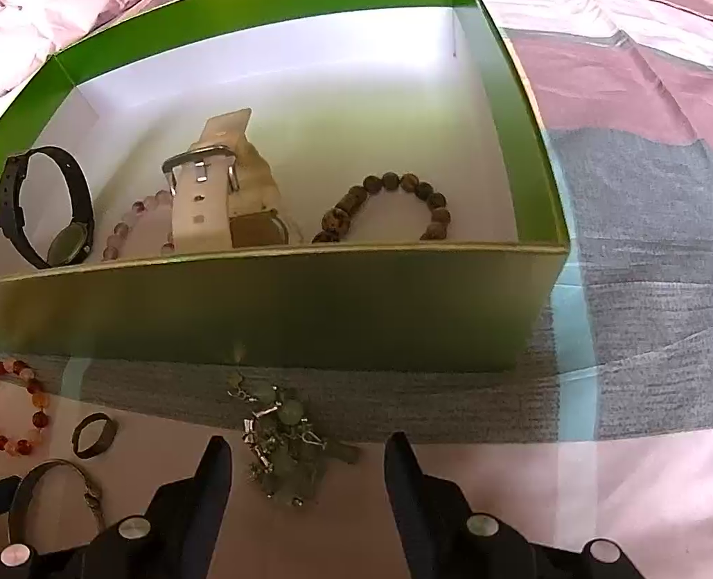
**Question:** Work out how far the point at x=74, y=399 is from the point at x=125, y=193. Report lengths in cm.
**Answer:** 12.2

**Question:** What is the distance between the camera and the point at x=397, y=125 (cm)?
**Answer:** 20.5

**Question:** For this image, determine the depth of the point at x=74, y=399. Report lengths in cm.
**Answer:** 15.5

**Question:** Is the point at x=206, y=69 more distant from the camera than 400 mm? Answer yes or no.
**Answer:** no

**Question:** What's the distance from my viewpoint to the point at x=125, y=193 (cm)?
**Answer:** 21.6

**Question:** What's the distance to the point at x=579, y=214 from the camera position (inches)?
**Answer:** 6.5

